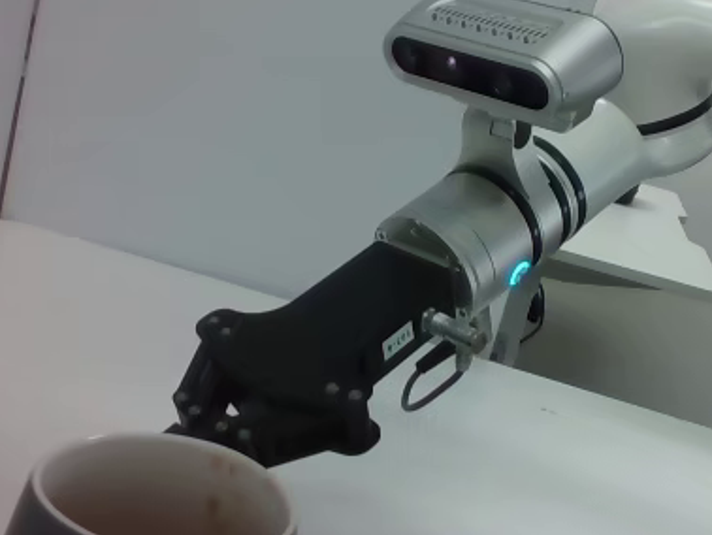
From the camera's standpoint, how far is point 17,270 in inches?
31.16

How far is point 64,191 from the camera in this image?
2.910ft

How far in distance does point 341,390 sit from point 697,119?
0.764 feet

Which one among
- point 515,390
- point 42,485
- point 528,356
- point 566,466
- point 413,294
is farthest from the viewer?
point 528,356

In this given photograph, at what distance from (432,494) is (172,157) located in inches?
14.99

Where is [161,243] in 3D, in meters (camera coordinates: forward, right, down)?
(0.885, -0.148, -0.018)

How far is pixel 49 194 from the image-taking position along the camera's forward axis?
0.889 meters

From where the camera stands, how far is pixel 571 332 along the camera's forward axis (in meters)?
2.497

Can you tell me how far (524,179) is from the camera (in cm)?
49.4

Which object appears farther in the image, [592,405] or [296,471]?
[592,405]

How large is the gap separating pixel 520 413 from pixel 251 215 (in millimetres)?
257

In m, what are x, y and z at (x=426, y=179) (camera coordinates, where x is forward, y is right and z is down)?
(0.836, 0.052, -0.064)

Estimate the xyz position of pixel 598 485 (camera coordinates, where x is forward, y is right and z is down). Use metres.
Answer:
(0.662, 0.141, 0.127)

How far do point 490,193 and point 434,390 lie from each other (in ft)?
0.926

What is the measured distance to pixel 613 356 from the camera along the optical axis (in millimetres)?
2532

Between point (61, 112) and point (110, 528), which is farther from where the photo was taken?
point (61, 112)

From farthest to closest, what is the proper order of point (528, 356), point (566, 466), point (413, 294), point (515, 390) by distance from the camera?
point (528, 356)
point (515, 390)
point (566, 466)
point (413, 294)

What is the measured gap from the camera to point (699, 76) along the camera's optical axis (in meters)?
0.529

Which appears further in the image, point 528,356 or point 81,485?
point 528,356

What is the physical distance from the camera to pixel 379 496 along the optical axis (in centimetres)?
57.9

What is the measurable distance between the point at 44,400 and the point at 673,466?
38.6 cm

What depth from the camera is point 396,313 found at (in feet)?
1.494

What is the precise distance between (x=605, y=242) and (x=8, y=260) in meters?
1.117
